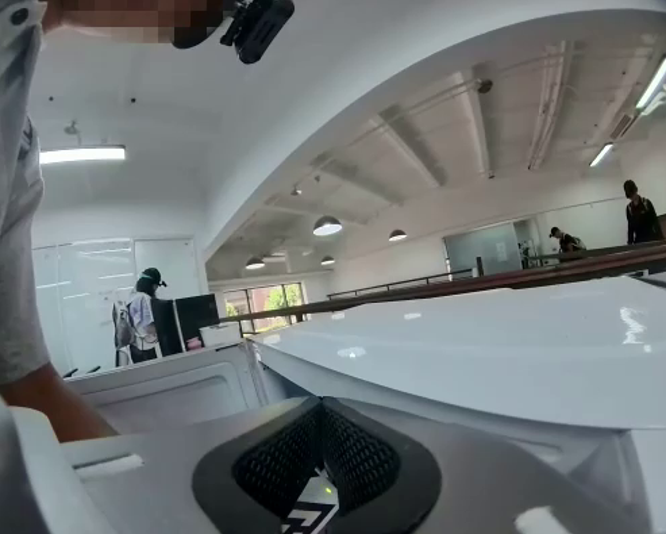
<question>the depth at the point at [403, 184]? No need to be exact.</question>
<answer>roughly 5.5 metres</answer>
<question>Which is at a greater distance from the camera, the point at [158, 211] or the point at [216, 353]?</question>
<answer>the point at [158, 211]</answer>
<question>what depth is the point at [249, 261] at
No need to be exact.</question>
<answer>roughly 5.5 metres</answer>
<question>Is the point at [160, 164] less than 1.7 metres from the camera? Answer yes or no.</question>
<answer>no</answer>
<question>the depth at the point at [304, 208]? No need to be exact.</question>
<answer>roughly 5.3 metres</answer>
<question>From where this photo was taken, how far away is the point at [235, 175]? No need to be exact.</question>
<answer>roughly 2.2 metres</answer>
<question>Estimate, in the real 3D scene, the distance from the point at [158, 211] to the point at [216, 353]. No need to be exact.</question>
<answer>roughly 3.7 metres</answer>
